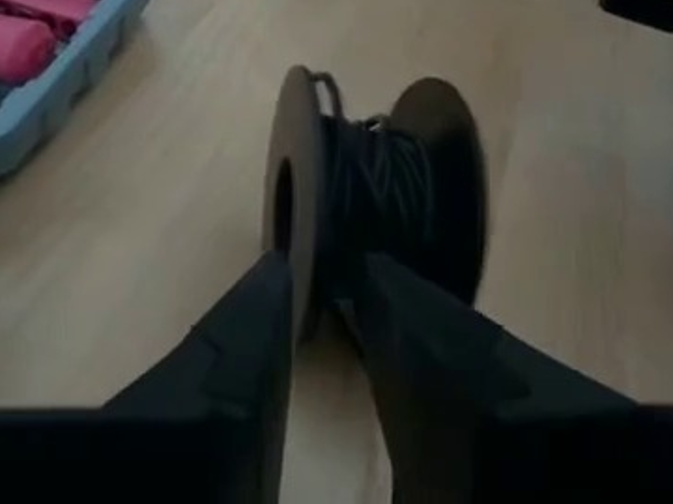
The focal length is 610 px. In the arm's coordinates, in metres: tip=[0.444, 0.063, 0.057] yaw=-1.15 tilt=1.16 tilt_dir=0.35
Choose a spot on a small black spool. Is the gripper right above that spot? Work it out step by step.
Small black spool: at (387, 196)
Spot straight below the gripper: (272, 409)
Offset right in the image: about 0.014 m
Offset up in the image: about 0.019 m
Image right, in the arm's axes = (cos(yaw), sin(yaw)) = (cos(-1.15), sin(-1.15)) = (0.408, -0.913)
Image up, in the arm's axes = (-sin(yaw), cos(yaw)) = (0.913, 0.408)
Move = offset right * image right + offset up * image up = 0.014 * (0.408, -0.913) + 0.019 * (0.913, 0.408) = (0.023, -0.005) m
Goal = tip + move = (0.444, 0.063) + (0.023, -0.005) = (0.467, 0.058) m
Length of the move = sqrt(0.023^2 + (-0.005)^2) = 0.024 m
Lined up (within 0.02 m)? 0.024 >= 0.02, so no
